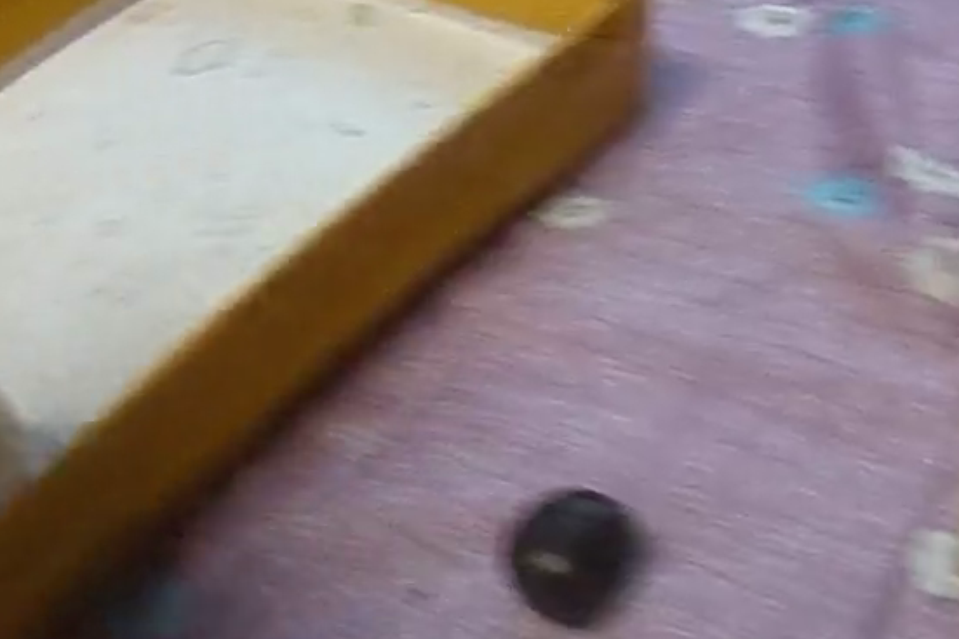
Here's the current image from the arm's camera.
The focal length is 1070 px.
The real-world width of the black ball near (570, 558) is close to 1 inch.
